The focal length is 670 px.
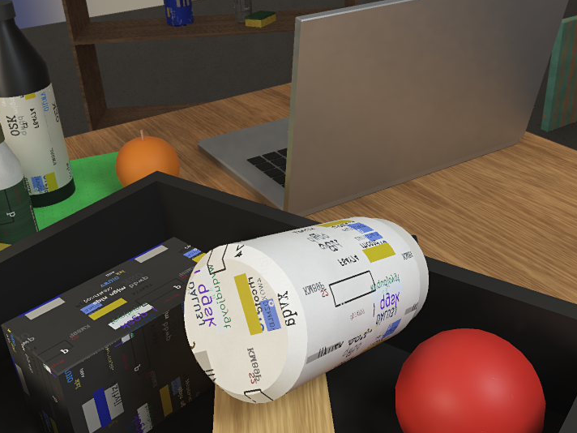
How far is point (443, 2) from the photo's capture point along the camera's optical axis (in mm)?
568

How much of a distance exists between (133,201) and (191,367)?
0.17 m

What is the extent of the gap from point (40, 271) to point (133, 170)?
195mm

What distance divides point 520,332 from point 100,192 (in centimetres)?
46.4

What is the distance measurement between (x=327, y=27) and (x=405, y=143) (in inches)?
6.82

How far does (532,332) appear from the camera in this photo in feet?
1.29

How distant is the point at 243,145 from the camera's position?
76.5cm

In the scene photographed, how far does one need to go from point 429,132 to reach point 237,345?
41.2 cm

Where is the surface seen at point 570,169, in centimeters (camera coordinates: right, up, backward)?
(29.5, 4.9, -69.7)

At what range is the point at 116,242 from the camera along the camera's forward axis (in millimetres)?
534

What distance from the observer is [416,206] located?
646 millimetres

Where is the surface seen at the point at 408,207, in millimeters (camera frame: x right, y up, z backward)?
(116, 9, -646)

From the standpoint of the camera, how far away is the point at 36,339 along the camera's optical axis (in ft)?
1.23

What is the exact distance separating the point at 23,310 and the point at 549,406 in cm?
35.8

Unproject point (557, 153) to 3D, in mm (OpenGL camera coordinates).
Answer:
(295, 69, -733)

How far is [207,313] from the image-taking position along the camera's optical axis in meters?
0.32

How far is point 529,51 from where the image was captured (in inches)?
26.36

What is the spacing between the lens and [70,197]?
2.297ft
